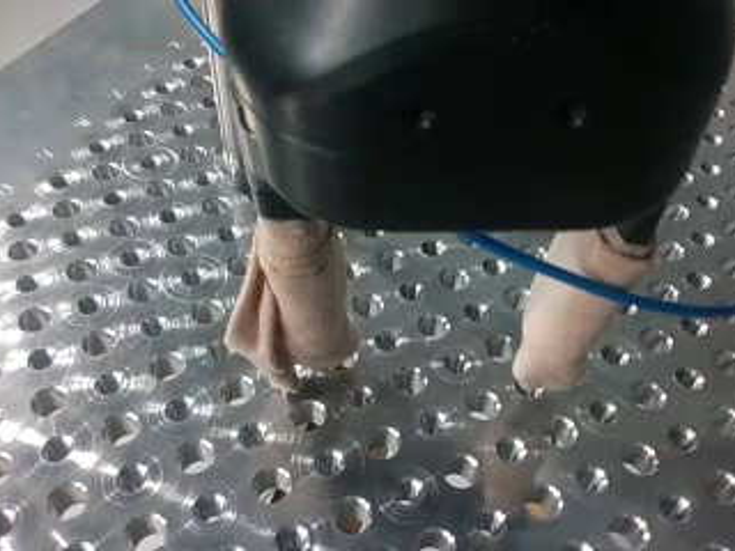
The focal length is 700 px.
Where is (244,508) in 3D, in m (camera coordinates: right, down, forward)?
(-0.028, 0.053, 0.159)

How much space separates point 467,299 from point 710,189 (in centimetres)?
10.7

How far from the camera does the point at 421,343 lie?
192mm

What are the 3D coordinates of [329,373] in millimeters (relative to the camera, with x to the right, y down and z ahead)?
(-10, 26, 185)

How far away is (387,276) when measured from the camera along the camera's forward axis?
209 mm

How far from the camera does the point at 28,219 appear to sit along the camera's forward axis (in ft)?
0.72

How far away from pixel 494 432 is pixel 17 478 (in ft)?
0.37

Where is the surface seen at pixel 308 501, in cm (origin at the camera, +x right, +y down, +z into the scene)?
(-1.3, 5.2, 16.0)

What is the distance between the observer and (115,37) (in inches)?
11.66

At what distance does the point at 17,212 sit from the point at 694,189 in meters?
0.23

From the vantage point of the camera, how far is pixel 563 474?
16.6cm

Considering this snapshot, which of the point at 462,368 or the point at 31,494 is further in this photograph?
the point at 462,368

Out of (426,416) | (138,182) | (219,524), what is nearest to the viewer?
(219,524)

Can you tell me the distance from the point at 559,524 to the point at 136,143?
186 mm

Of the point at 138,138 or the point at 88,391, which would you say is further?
the point at 138,138

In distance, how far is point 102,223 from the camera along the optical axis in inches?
8.69

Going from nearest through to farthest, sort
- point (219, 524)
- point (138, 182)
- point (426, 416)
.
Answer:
point (219, 524) → point (426, 416) → point (138, 182)

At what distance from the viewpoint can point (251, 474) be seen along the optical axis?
6.47 inches

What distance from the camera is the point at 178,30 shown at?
30.2 centimetres

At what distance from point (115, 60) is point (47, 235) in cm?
10.0

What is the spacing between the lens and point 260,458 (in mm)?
167

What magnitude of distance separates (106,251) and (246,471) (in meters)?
0.09

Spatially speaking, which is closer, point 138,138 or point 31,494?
point 31,494
